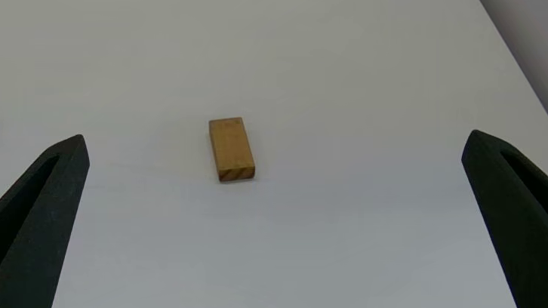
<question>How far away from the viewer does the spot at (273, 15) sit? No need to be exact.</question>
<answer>23 inches</answer>
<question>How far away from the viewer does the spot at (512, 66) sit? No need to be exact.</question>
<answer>21 inches</answer>
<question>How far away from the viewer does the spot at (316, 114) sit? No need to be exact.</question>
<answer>18 inches</answer>
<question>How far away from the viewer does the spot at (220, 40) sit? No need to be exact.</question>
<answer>21 inches</answer>
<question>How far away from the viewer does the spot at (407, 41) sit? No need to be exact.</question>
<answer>22 inches</answer>
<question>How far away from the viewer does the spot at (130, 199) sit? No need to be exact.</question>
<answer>15 inches</answer>
